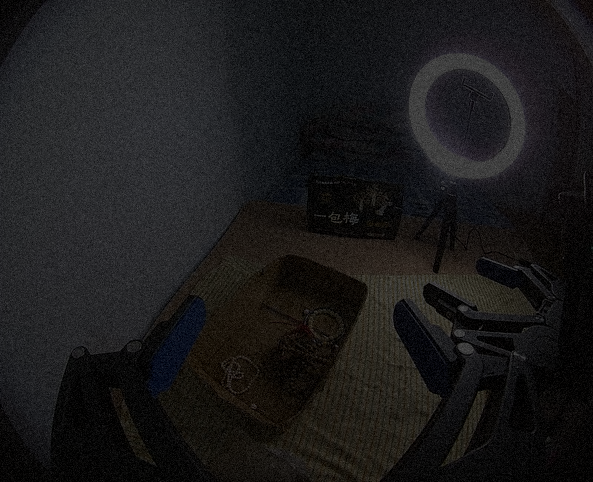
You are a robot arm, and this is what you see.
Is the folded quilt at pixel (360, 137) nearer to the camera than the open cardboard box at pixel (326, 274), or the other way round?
the open cardboard box
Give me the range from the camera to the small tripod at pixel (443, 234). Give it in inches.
approximately 16.9 in
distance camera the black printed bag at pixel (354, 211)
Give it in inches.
approximately 21.1 in
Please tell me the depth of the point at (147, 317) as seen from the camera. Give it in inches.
approximately 13.7 in
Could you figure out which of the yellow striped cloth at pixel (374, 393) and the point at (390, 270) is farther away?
the point at (390, 270)
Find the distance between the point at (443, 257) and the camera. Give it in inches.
approximately 18.9 in
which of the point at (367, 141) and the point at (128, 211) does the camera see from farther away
the point at (367, 141)
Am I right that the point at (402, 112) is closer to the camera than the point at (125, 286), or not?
no
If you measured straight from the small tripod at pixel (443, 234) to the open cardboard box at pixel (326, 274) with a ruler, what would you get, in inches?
approximately 11.3 in
